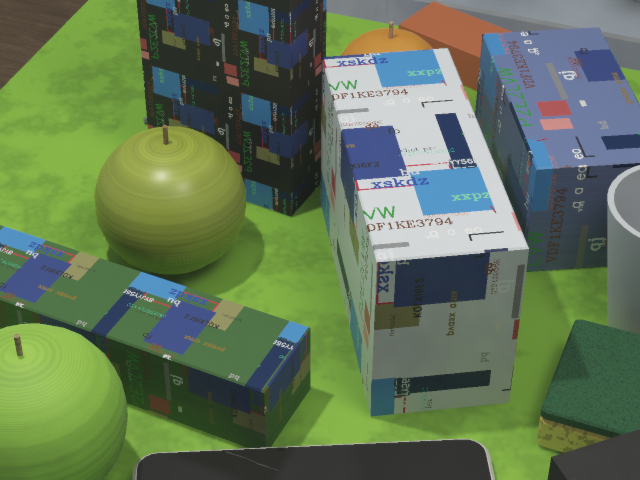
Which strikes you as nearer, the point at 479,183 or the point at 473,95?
the point at 479,183

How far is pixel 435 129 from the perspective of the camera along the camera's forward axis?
26.02 inches

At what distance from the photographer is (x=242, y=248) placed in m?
0.74

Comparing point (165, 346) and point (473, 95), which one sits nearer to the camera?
point (165, 346)

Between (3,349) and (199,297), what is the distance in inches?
4.24

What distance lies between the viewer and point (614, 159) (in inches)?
27.14

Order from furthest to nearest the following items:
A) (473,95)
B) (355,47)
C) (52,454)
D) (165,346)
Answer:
(473,95), (355,47), (165,346), (52,454)

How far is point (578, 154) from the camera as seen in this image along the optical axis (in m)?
0.69

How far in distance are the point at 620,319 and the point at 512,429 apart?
0.08m

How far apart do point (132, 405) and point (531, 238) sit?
0.719ft

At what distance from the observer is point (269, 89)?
71.5cm

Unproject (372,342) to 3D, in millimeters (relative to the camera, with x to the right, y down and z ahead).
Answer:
(23, 45, 618)

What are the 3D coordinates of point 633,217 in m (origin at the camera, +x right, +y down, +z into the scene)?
(0.154, -0.011, 0.683)

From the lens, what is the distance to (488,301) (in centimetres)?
61.0

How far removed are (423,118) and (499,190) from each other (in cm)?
6.5

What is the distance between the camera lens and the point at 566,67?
75.5 centimetres

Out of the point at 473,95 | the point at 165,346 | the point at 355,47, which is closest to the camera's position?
the point at 165,346

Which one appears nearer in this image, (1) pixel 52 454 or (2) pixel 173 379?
(1) pixel 52 454

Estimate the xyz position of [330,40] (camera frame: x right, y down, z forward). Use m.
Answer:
(0.007, -0.130, 0.905)

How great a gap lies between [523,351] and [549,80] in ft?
0.51

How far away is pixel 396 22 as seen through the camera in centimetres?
216.3

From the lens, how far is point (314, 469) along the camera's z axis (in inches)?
24.04

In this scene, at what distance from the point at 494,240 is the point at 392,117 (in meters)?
0.10
